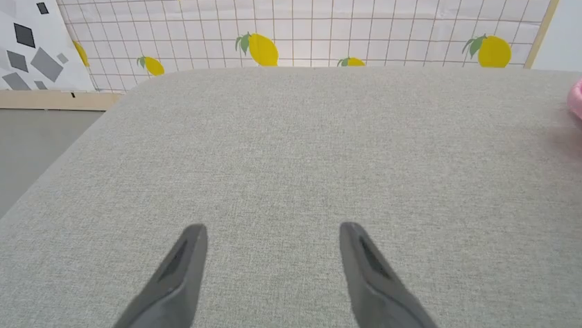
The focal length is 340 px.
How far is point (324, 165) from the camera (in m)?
0.28
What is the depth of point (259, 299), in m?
0.20
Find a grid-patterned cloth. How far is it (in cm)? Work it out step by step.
Pixel: (339, 16)
Edges: (70, 31), (537, 31)
Size in the image = 537 − 70 = 467 px
True size ≈ 123.6 cm
Distance = focal length × true size / size in the image = 340 × 123.6 / 467 = 90.0 cm
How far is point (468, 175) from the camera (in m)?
0.26
